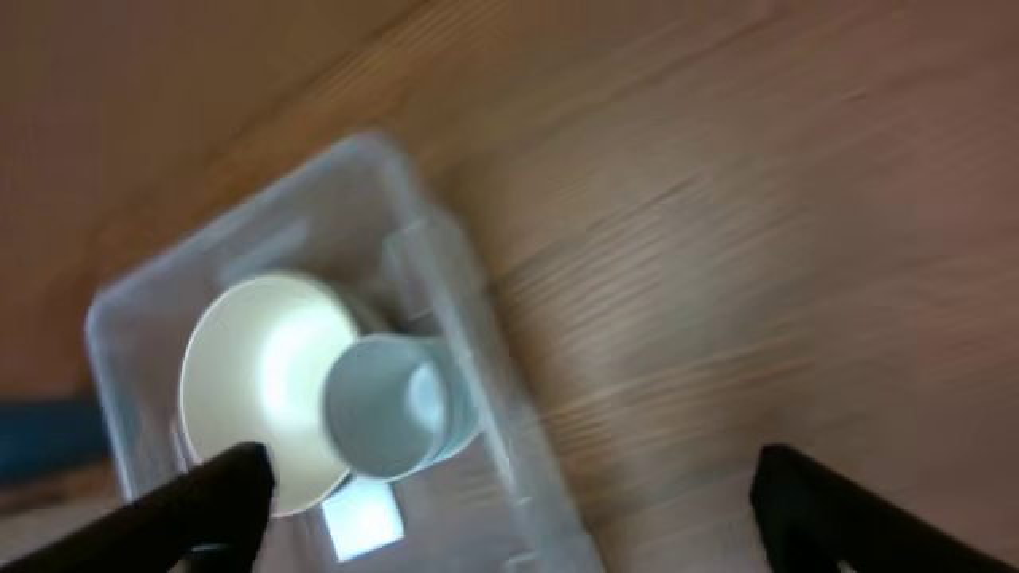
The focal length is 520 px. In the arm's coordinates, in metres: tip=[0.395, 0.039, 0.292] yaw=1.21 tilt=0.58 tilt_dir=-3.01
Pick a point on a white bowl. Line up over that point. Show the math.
White bowl: pixel (277, 328)
Spot straight below the gripper: (628, 363)
Offset right in the image ≈ -0.283 m
Offset up in the image ≈ 0.024 m
Image right, in the arm's axes = (cos(yaw), sin(yaw)) = (cos(1.21), sin(1.21)) = (0.353, 0.936)
Image up, in the arm's axes = (-sin(yaw), cos(yaw)) = (-0.936, 0.353)
Move = offset right × image right + offset up × image up = -0.283 × (0.353, 0.936) + 0.024 × (-0.936, 0.353) = (-0.122, -0.256) m
New position = tip + move = (0.395, 0.039) + (-0.122, -0.256) = (0.273, -0.217) m
Distance to move = √((-0.122)² + (-0.256)²) = 0.284 m
Lined up already (within 0.02 m)? 0.284 ≥ 0.02, so no
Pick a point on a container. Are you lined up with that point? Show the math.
Container: pixel (344, 223)
Spot straight below the gripper: (628, 363)
Offset right in the image ≈ -0.209 m
Offset up in the image ≈ 0.105 m
Image right, in the arm's axes = (cos(yaw), sin(yaw)) = (cos(1.21), sin(1.21)) = (0.353, 0.936)
Image up, in the arm's axes = (-sin(yaw), cos(yaw)) = (-0.936, 0.353)
Move = offset right × image right + offset up × image up = -0.209 × (0.353, 0.936) + 0.105 × (-0.936, 0.353) = (-0.172, -0.159) m
New position = tip + move = (0.395, 0.039) + (-0.172, -0.159) = (0.223, -0.120) m
Distance to move = √((-0.172)² + (-0.159)²) = 0.234 m
Lined up (within 0.02 m)? 0.234 ≥ 0.02, so no
